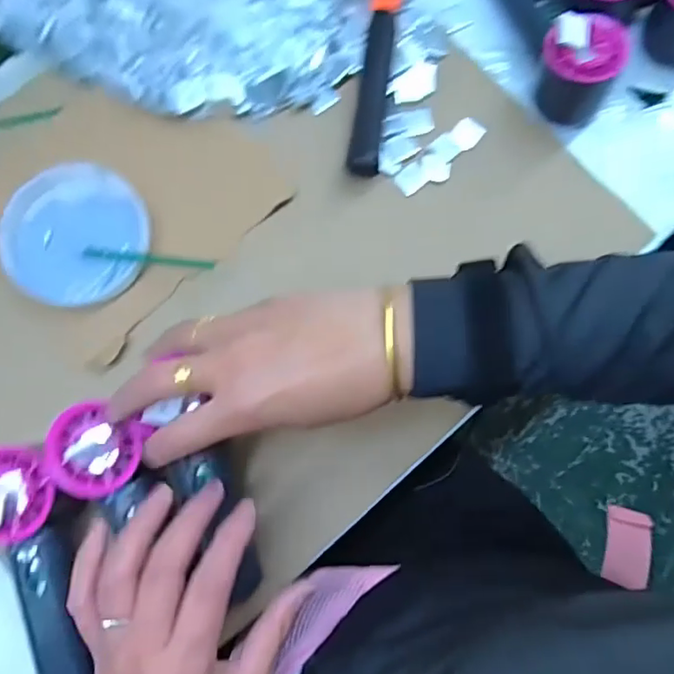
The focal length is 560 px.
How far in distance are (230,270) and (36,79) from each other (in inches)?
9.39

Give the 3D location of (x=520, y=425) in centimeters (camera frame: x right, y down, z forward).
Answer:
(36.8, 17.6, 110.5)

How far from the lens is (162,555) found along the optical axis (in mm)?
298

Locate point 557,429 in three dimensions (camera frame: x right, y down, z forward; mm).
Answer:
(442, 185, 1105)

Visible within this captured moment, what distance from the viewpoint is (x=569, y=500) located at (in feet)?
3.554

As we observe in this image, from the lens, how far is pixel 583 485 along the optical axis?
42.96 inches

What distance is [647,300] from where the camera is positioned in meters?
0.258

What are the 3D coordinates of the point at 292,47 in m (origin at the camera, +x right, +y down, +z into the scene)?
(-0.033, -0.216, 0.434)

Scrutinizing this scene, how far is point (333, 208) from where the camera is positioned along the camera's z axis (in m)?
0.428

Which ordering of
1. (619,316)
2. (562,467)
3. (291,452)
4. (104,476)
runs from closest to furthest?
(619,316), (104,476), (291,452), (562,467)

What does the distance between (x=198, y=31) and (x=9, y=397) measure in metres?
0.305

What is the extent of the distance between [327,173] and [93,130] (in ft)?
0.602

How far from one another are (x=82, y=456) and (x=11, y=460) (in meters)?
0.048

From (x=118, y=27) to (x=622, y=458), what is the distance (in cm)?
109.9

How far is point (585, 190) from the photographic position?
1.408 ft

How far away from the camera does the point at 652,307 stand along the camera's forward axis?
0.845 ft

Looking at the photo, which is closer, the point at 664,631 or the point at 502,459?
the point at 664,631

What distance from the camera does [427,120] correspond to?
44.2 cm

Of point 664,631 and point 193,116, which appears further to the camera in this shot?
point 193,116

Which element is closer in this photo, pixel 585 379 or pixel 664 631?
pixel 664 631

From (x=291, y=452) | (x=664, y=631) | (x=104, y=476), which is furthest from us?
(x=291, y=452)

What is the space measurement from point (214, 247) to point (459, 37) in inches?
10.34

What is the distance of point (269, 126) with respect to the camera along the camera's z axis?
17.48 inches
